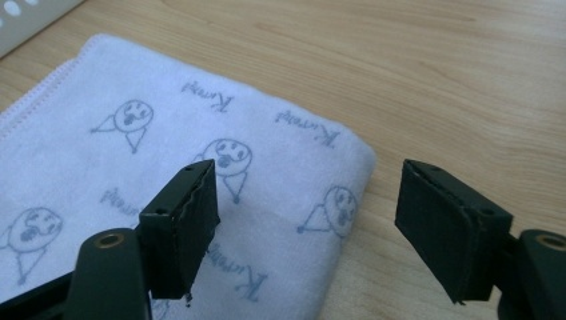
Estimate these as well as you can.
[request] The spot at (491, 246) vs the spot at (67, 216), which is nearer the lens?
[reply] The spot at (491, 246)
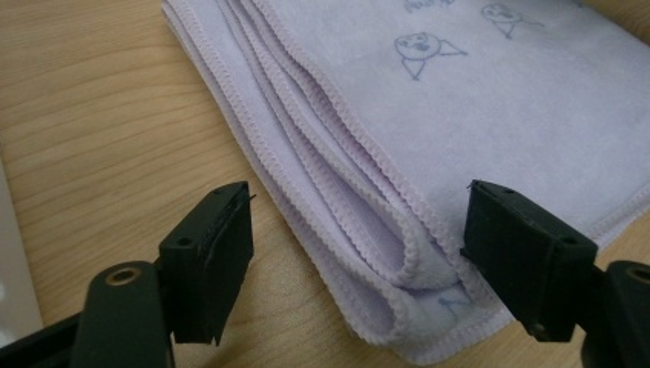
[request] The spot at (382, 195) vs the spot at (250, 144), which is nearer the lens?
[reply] The spot at (382, 195)
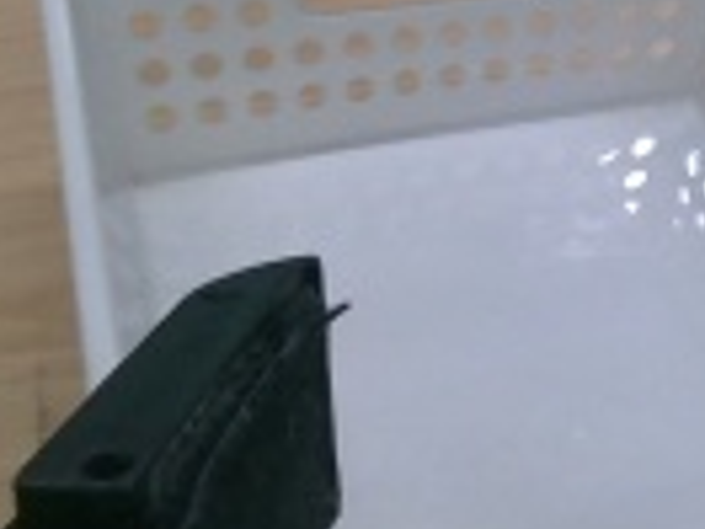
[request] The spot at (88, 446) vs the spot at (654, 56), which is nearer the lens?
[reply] The spot at (88, 446)
